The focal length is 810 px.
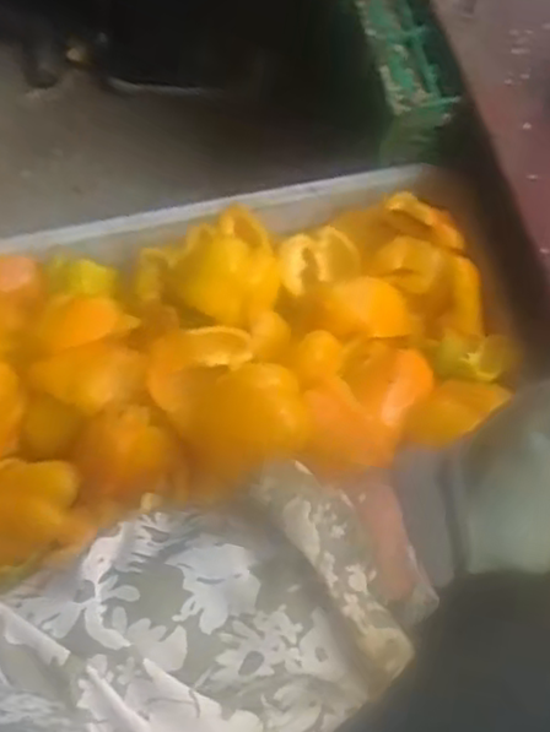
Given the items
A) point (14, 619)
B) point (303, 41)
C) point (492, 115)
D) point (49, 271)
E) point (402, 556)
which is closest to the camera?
point (14, 619)

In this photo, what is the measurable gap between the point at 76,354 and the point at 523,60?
467 mm

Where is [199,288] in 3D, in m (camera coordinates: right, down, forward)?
(-0.060, -0.060, 0.712)

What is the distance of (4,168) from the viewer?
1.347 m

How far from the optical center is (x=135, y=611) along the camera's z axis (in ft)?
1.024

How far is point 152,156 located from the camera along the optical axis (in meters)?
1.353

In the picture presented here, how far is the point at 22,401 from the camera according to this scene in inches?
28.10

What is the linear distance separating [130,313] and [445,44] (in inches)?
14.85

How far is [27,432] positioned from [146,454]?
4.79 inches

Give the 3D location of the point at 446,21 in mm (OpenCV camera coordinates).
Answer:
(161, -310, 795)

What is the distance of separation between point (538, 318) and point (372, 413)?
0.503ft

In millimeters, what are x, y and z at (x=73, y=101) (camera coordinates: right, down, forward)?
(-292, -383, 1357)

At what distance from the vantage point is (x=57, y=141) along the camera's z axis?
1.353 meters

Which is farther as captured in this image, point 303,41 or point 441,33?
point 303,41

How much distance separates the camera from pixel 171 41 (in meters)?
1.317

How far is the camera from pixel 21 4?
4.654ft

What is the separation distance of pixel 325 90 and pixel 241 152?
0.542 feet

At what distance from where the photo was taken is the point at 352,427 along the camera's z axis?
24.70 inches

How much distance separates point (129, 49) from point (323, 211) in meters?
0.657

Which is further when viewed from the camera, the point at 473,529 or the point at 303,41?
the point at 303,41

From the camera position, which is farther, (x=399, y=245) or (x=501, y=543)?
(x=399, y=245)

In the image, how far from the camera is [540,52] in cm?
76.0

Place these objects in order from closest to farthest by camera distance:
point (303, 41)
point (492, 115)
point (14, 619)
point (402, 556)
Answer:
1. point (14, 619)
2. point (402, 556)
3. point (492, 115)
4. point (303, 41)
